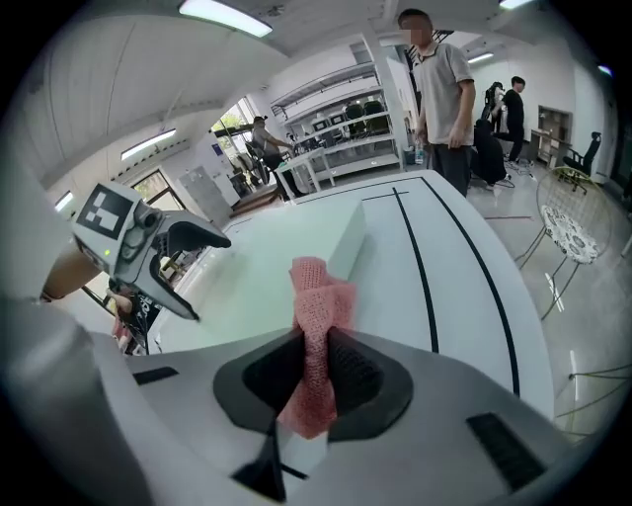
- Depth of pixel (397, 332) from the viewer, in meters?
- 0.127m.
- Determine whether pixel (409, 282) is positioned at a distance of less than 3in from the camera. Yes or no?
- No.
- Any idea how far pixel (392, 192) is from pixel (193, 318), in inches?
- 16.6in.
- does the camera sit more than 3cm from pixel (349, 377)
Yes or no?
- Yes.
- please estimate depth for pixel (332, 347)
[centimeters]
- 9.2cm.
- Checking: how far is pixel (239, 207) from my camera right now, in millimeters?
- 4099mm.
